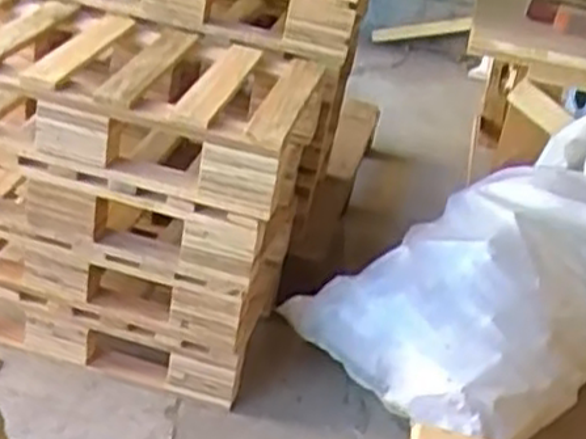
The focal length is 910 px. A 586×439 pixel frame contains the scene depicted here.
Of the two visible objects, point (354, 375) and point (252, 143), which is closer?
point (252, 143)

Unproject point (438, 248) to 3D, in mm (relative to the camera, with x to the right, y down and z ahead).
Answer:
(268, 53, 1690)

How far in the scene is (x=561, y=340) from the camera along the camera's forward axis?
5.167 ft

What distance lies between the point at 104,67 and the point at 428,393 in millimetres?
809

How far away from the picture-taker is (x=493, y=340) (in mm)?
1532

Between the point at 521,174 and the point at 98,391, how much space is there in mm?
961

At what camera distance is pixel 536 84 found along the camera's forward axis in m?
2.06

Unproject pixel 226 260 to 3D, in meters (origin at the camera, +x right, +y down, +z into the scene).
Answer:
(-0.108, 0.065, 1.460)

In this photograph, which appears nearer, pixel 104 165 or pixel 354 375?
pixel 104 165

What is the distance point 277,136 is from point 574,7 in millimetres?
1529

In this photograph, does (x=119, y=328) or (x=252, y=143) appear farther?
(x=119, y=328)

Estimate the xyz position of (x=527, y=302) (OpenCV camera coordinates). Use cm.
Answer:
(40.5, 14.3, 159.2)

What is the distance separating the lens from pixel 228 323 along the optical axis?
4.938ft

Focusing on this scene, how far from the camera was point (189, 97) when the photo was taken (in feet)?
4.62

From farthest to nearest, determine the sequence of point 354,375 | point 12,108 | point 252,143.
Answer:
point 354,375 > point 12,108 > point 252,143

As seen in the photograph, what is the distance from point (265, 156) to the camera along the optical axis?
136.2 centimetres

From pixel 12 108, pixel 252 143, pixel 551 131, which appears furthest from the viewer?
pixel 551 131

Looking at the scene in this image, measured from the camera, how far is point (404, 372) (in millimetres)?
1543

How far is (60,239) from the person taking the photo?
150.6 cm

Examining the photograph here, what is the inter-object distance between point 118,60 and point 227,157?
1.159 feet

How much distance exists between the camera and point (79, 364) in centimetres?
163.9

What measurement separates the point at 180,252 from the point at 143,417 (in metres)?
0.33

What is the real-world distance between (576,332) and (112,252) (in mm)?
816
